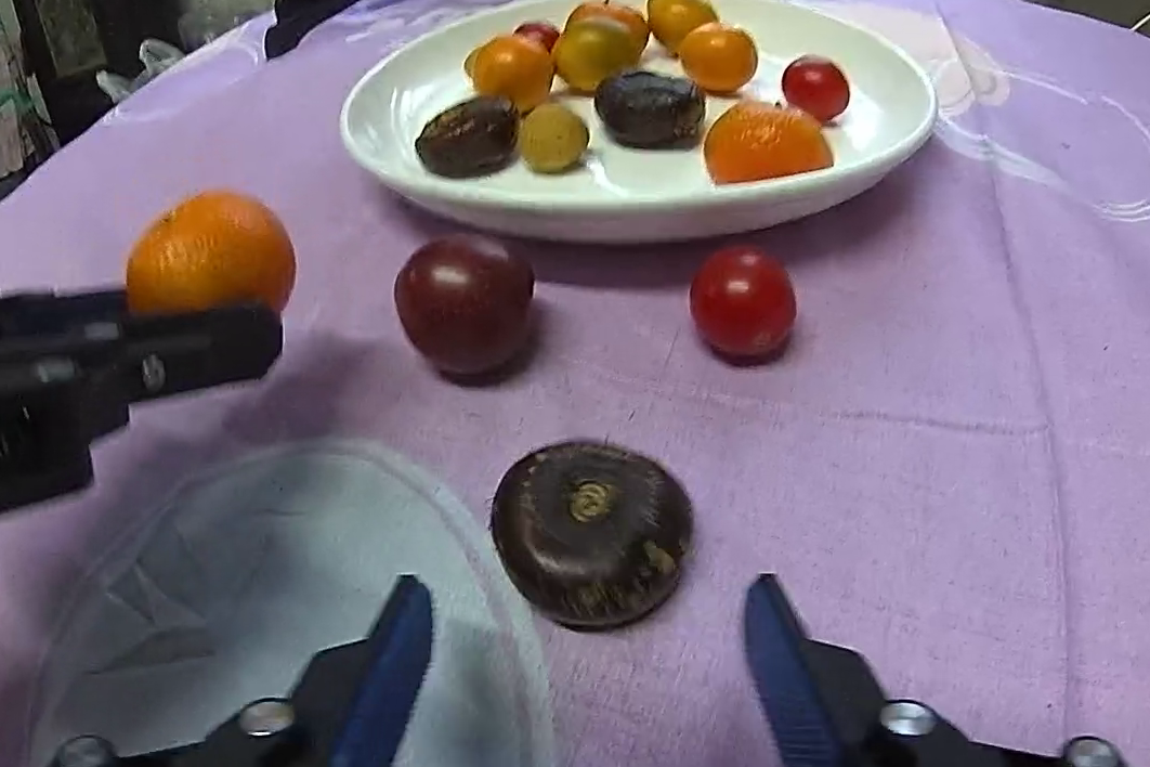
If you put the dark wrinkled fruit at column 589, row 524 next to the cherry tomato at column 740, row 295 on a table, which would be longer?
the dark wrinkled fruit
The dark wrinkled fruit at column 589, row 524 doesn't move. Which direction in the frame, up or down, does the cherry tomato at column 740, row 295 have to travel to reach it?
down
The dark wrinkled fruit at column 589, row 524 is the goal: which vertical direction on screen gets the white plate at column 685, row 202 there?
down
